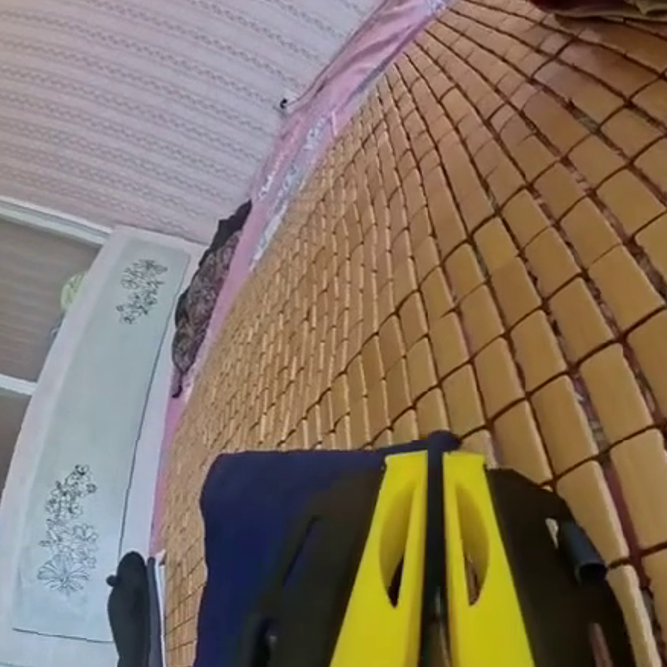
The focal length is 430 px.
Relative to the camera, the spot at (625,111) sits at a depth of 178mm.
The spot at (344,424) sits 311mm from the camera.
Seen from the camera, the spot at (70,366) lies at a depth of 1542mm.
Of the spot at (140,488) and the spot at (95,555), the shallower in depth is the spot at (95,555).
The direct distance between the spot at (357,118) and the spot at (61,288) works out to 1847mm.
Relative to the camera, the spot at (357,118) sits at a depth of 676mm.
